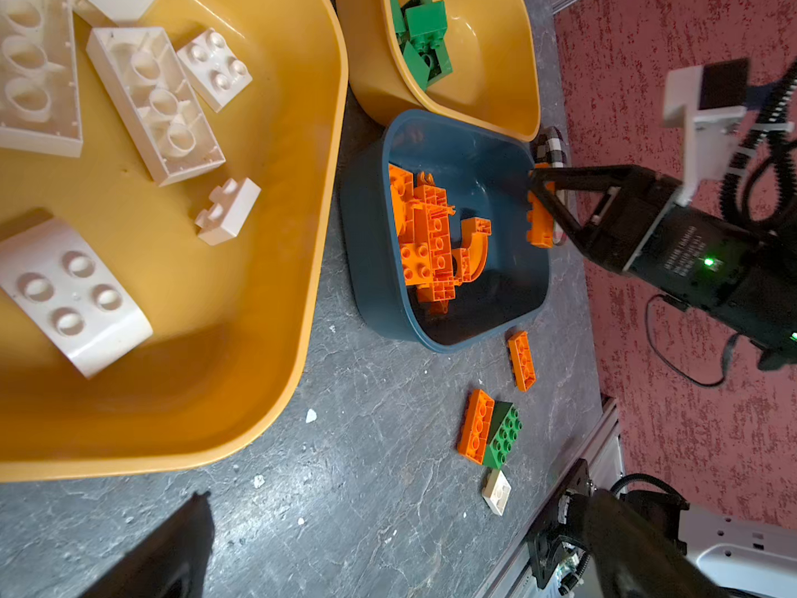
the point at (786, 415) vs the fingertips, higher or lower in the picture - higher
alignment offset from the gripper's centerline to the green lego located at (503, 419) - right: 11.3 centimetres, down: 21.0 centimetres
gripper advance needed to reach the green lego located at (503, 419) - 24.8 centimetres
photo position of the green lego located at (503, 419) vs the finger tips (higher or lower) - higher
